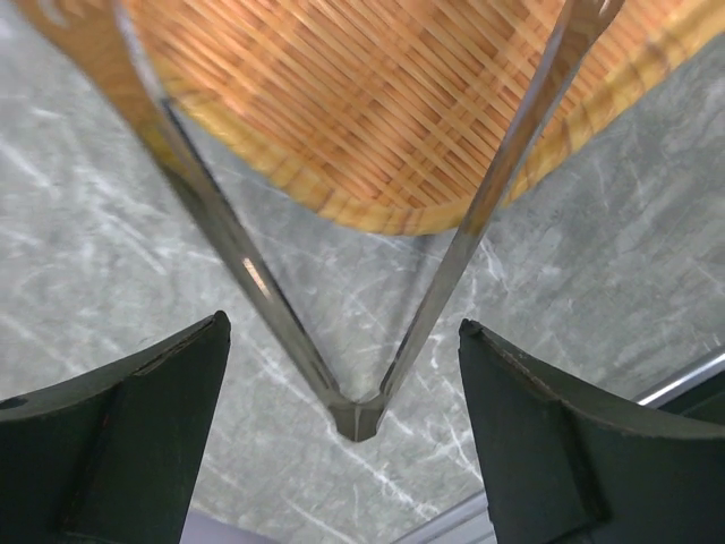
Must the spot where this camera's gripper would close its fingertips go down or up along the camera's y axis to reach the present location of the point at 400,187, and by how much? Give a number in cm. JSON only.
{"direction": "up", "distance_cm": 5.0}

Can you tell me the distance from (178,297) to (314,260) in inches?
2.95

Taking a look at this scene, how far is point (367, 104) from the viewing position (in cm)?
15.2

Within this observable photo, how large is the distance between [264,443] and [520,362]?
0.758 feet

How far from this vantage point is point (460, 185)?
16.0 cm

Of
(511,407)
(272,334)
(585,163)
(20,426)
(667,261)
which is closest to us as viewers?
(20,426)

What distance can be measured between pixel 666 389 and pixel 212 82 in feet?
0.884

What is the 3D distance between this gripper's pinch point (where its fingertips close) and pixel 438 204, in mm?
57

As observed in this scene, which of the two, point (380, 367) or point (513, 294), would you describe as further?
point (380, 367)

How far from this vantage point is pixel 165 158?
179 mm

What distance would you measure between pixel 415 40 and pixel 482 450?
0.416 feet

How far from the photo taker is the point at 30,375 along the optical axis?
0.264 meters

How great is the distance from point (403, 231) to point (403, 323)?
7.2cm

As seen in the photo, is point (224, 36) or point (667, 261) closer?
point (224, 36)

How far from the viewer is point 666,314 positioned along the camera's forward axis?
0.700 feet

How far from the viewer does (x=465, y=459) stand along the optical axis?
29.0 cm

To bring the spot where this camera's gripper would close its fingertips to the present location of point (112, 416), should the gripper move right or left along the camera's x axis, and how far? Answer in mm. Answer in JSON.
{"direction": "left", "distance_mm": 40}

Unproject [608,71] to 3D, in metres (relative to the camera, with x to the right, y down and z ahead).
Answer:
(0.077, -0.063, 0.136)

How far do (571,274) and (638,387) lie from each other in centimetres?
9.3

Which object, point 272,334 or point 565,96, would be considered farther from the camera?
point 272,334

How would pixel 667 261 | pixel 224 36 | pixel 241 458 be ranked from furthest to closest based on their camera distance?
pixel 241 458, pixel 667 261, pixel 224 36

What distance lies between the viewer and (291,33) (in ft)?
0.463

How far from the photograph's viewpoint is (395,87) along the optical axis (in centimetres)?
14.9

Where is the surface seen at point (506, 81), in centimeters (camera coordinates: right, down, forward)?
(4.8, -6.3, 14.4)

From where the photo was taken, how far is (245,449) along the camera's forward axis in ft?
0.971

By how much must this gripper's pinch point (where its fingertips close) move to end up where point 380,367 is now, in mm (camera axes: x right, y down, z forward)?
(16, 33, 95)

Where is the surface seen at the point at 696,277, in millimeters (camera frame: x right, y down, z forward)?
(153, 1, 200)
